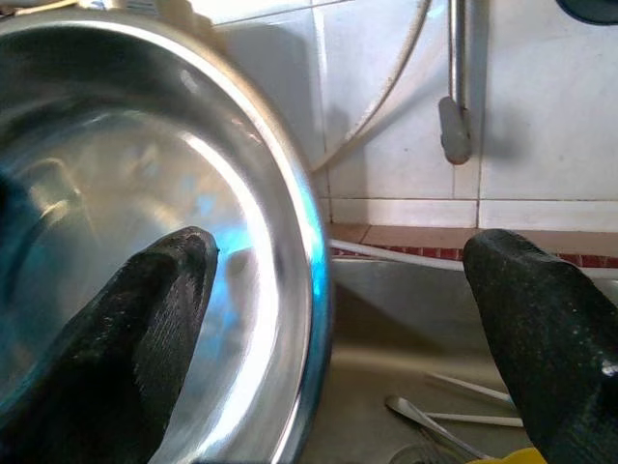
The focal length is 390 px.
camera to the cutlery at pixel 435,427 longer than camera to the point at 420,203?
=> no
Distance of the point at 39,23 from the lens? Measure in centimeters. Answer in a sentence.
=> The point at 39,23 appears at a camera distance of 11.4 centimeters.
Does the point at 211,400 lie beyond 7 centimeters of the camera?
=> yes
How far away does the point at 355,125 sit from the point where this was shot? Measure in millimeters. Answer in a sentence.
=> The z-distance from the camera to the point at 355,125 is 462 millimeters.
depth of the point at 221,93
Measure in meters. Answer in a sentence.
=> The range from the camera to the point at 221,93 is 0.108 meters.
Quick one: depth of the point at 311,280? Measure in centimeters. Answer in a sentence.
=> The camera is separated from the point at 311,280 by 9.2 centimeters.
